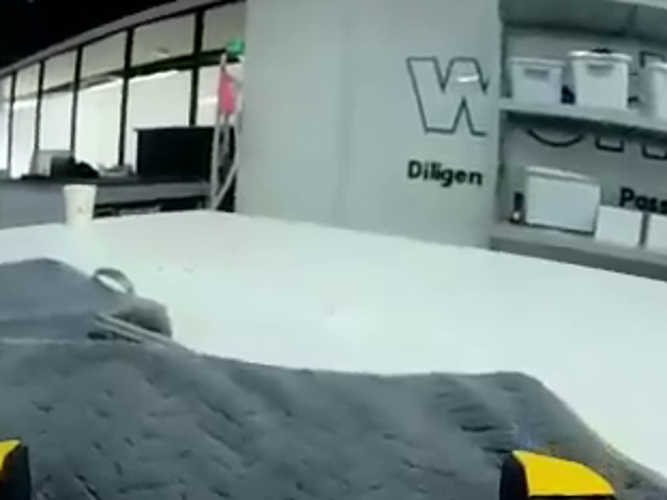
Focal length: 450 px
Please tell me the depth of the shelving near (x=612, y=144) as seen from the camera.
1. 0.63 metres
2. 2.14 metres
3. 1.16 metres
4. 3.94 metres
2.
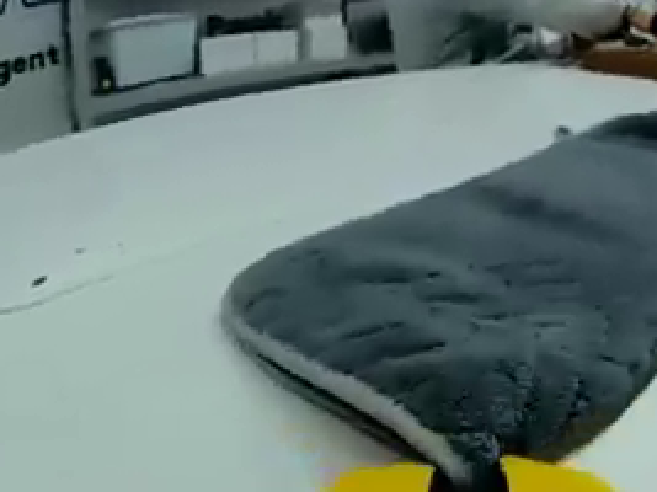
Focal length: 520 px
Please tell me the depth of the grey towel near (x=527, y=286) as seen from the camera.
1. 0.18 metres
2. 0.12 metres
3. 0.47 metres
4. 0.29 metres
1.
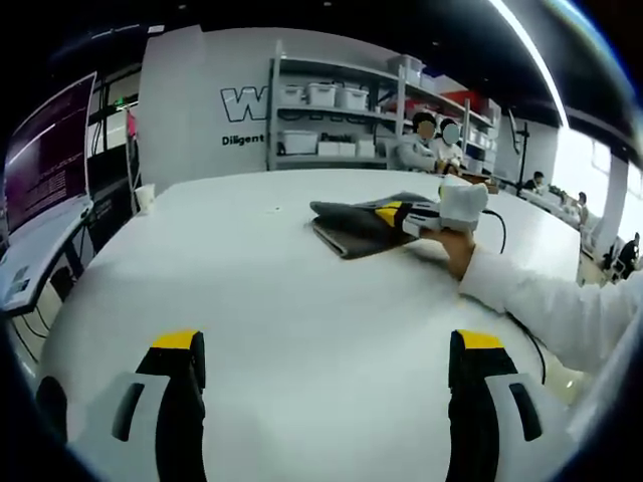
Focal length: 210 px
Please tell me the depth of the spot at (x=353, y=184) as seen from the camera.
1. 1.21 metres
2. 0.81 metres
2.
